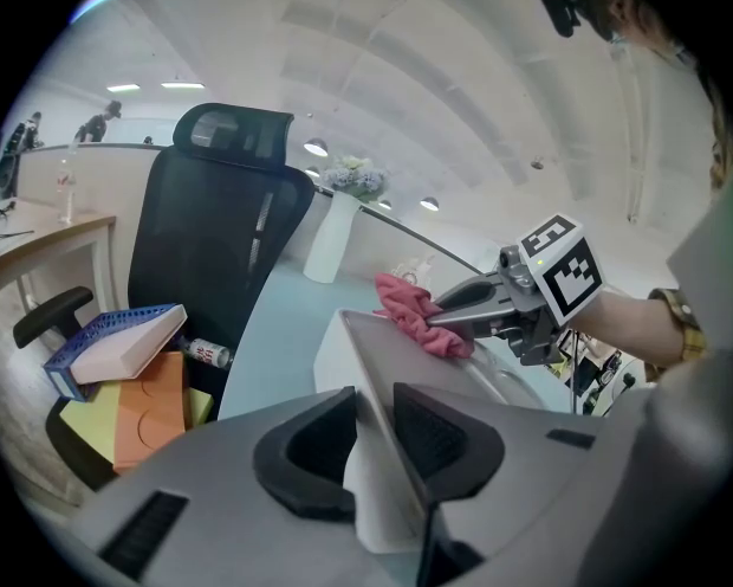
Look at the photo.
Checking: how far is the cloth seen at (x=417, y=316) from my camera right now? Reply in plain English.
Looks like 20.1 cm.

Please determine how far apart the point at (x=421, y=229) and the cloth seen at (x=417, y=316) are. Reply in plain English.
Around 565.7 cm.

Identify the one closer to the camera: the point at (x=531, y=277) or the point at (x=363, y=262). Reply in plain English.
The point at (x=531, y=277) is the nearer one.

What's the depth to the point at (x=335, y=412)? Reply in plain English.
It's about 8.3 cm away.

